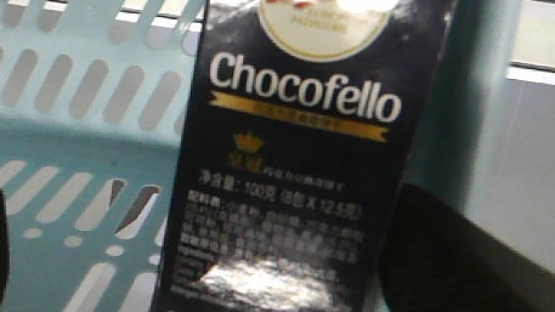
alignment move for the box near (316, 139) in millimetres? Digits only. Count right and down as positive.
(21, -25)

